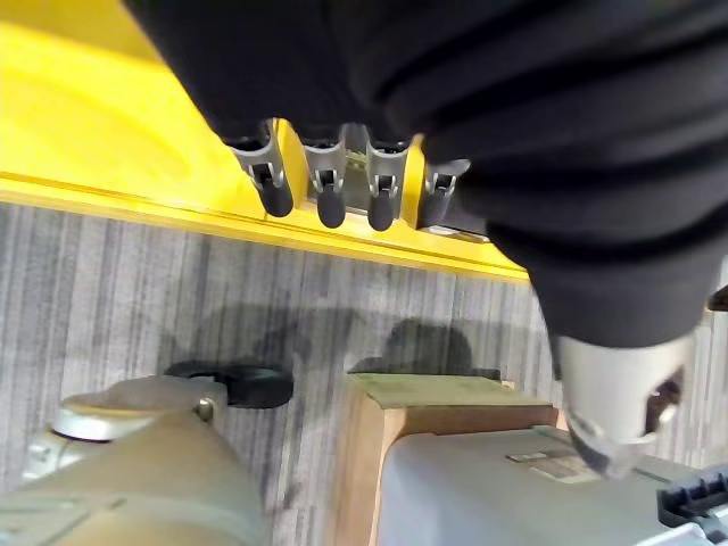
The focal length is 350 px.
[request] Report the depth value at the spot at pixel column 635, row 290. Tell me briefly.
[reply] Somewhere near 2.2 inches.
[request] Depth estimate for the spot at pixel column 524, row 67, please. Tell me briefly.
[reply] Estimated at 1.8 inches.
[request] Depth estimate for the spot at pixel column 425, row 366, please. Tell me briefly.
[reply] Around 26.1 inches.
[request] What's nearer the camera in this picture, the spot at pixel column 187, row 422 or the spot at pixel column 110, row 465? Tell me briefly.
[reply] The spot at pixel column 110, row 465, it seems.
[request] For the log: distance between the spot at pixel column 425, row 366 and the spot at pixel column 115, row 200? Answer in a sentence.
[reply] I get 20.8 inches.
